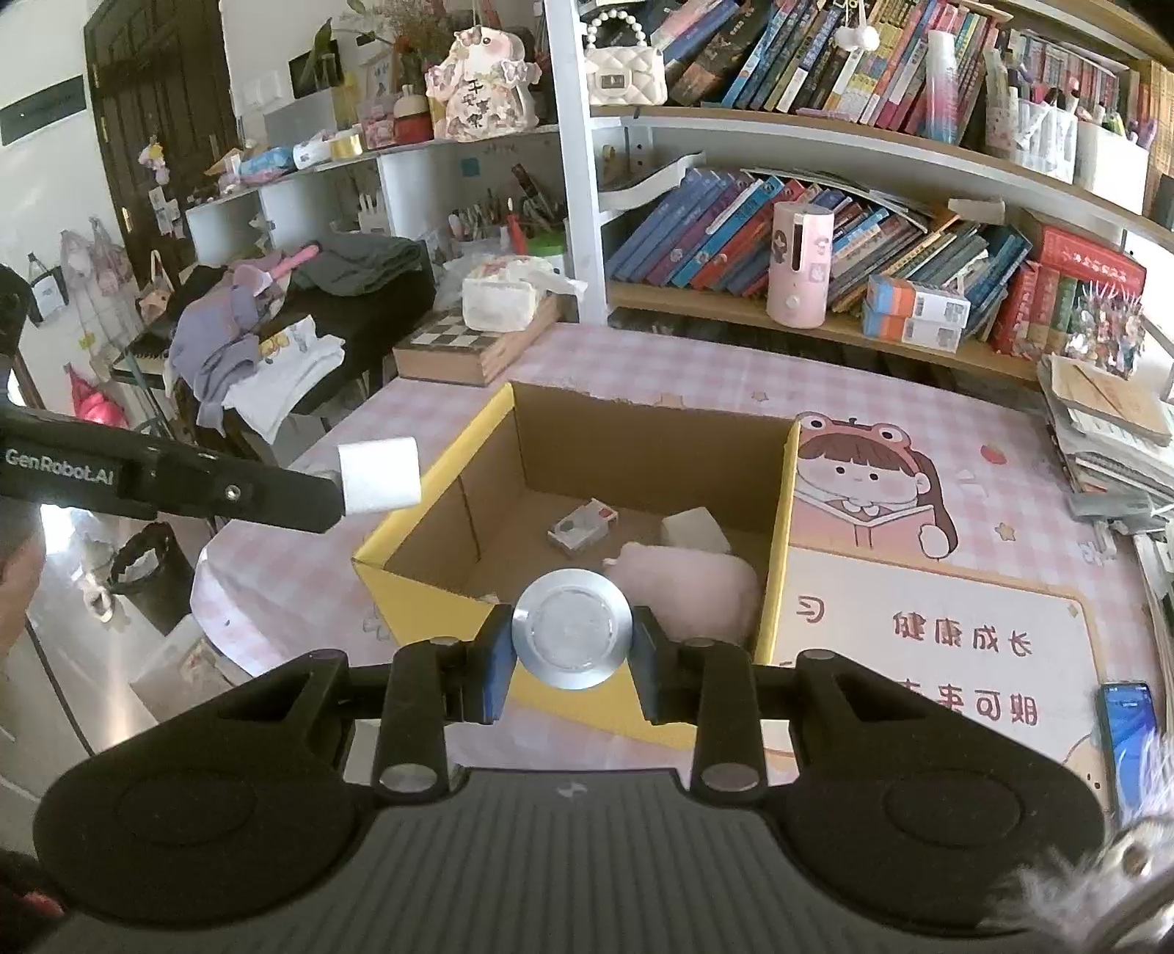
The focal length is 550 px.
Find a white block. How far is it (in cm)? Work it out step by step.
Pixel: (695, 528)
Opposite edges: (661, 523), (722, 532)
Size in the image = sqrt((722 - 661)^2 + (532 - 523)^2) = 62 px
Real size ≈ 5.0 cm
Distance from the camera = focal length * real size / size in the image = 550 * 5.0 / 62 = 44.4 cm
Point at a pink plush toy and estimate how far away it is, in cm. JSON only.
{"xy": [695, 591], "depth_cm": 33.3}
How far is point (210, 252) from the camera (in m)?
1.212
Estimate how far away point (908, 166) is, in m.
0.628
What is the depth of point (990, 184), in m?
0.566
